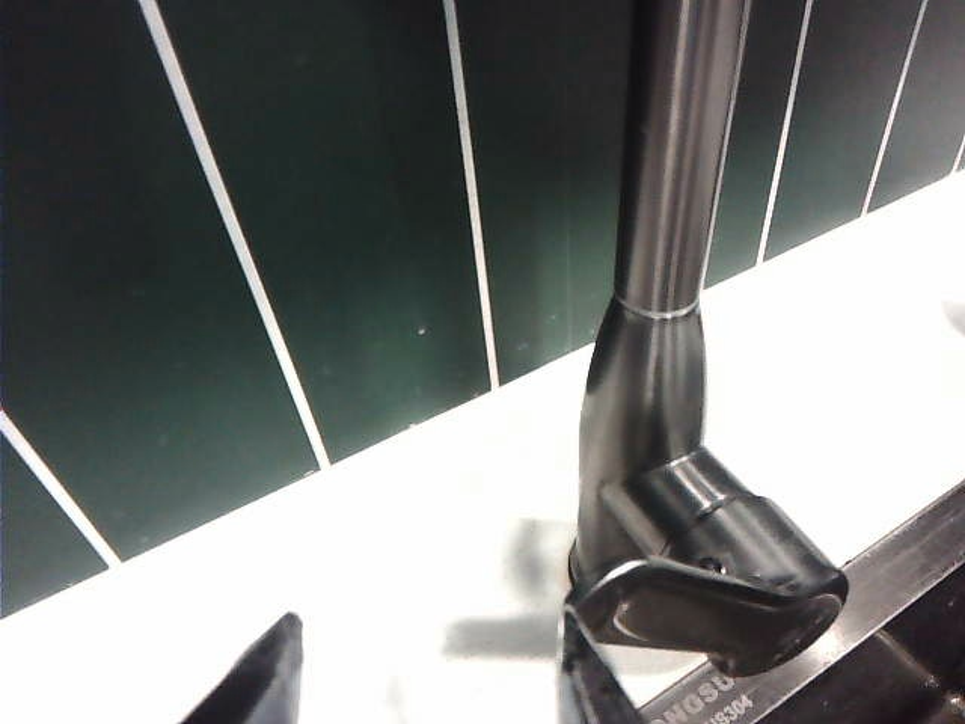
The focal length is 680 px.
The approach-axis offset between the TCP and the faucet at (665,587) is 3.4cm.
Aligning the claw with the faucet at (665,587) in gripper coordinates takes 4.3cm to the right and 2.7cm down.
